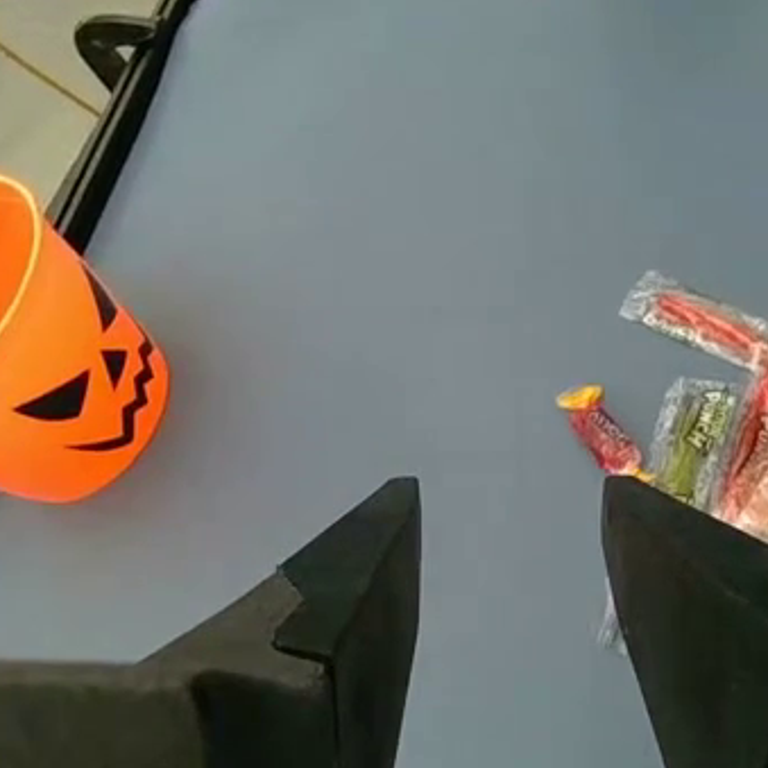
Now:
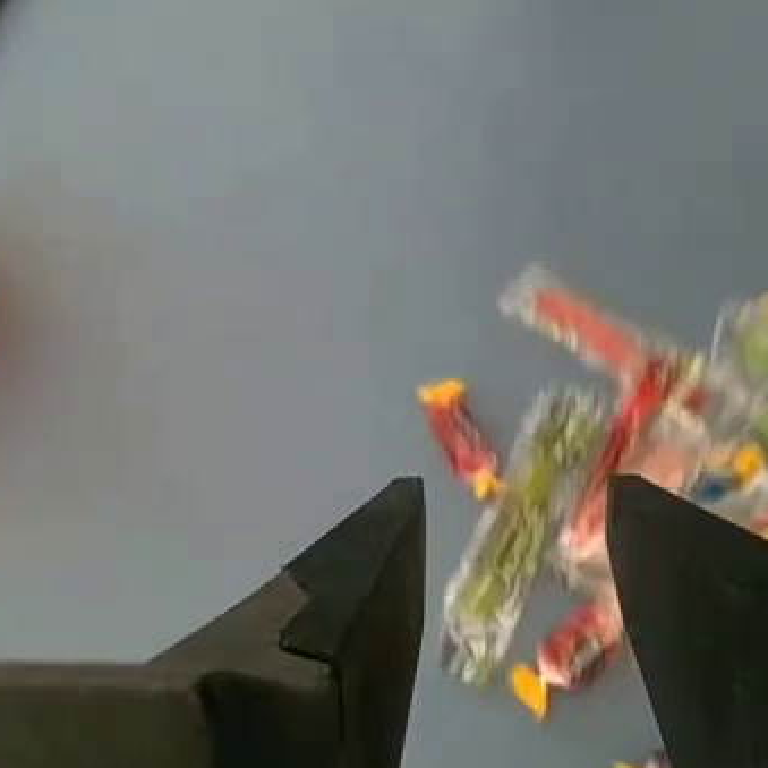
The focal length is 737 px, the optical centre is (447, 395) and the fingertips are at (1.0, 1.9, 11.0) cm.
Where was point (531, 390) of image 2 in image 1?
[664, 386]
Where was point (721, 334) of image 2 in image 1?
out of view
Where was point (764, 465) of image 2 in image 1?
out of view
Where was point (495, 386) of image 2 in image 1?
[629, 386]
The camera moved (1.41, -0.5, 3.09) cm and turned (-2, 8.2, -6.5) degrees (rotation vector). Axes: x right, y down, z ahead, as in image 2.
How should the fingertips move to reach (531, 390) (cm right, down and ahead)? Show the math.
Match in image 1: (664, 386)
Lens distortion: small
Without the rotation = (664, 386) rotated by (2, -8.2, 6.5) degrees = (555, 379)
Disparity in x = 555 - 531 = 24 px
Pixels from centre = 555 - 447 = 108 px
Depth = (focal length · move right - pixels from centre · move ahead) / disparity = (737 · 1.41 - 108 · 3.09) / 24 = (1039.17 - 333.72) / 24 = 705.45 / 24 = 29.4 cm
Right of the camera = (x - centre x) · depth / focal length = (531 - 447) · 29.4 / 737 = 3.4 cm
Down from the camera = (y - centre y) · depth / focal length = (390 - 395) · 29.4 / 737 = -0.2 cm
From the fingertips = (right, down, depth) - fingertips = (3.4, -0.2, 29.4) - (1.0, 1.9, 11.0) = (2.4, -2.1, 18.4) cm
Would the fingertips close on that exact spot? no
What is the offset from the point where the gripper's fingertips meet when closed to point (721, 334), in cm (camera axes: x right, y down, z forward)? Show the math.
Match in image 1: out of view, so can't triangulate
Depth ≈ 30.1 cm
Right of the camera = (x - centre x) · depth / focal length = (721 - 447) · 30.1 / 737 = 11.2 cm
Down from the camera = (y - centre y) · depth / focal length = (334 - 395) · 30.1 / 737 = -2.5 cm
From the fingertips = (right, down, depth) - fingertips = (11.2, -2.5, 30.1) - (1.0, 1.9, 11.0) = (10.2, -4.4, 19.1) cm
Would the fingertips close on that exact spot? no
